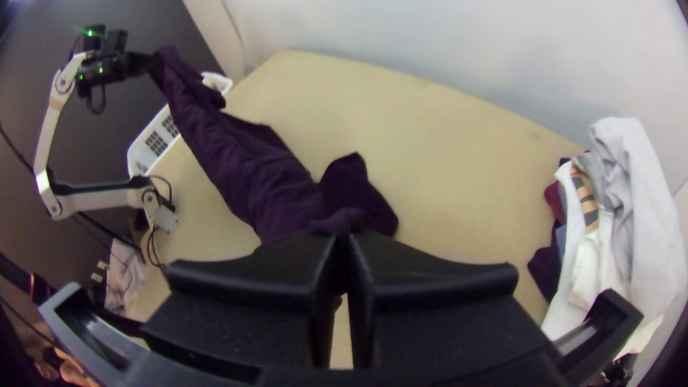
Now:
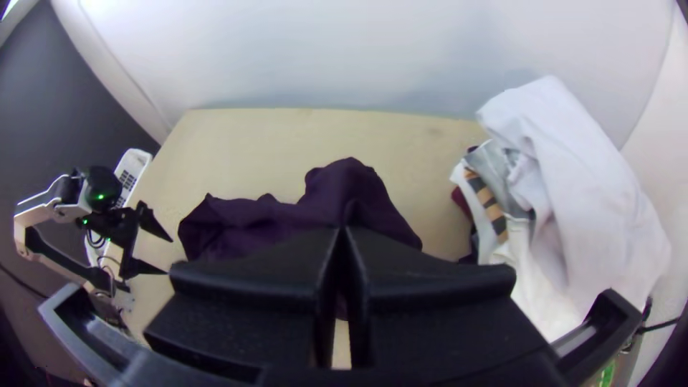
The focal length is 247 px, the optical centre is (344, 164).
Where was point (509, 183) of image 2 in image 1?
[606, 184]
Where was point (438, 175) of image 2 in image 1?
[535, 173]
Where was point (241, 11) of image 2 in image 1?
out of view
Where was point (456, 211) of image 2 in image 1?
[545, 206]
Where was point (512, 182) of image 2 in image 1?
[609, 183]
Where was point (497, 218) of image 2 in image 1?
[590, 211]
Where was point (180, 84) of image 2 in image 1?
[283, 22]
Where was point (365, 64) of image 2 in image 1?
[489, 57]
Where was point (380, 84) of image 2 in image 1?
[496, 79]
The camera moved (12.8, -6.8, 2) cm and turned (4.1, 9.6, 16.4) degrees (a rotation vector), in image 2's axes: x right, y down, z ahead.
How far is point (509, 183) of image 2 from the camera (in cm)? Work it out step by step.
In image 1: (606, 184)
Lens distortion: too large to triangulate
Depth ≈ 19.9 cm
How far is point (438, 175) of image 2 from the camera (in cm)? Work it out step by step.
In image 1: (535, 173)
Lens distortion: too large to triangulate
Depth ≈ 40.0 cm
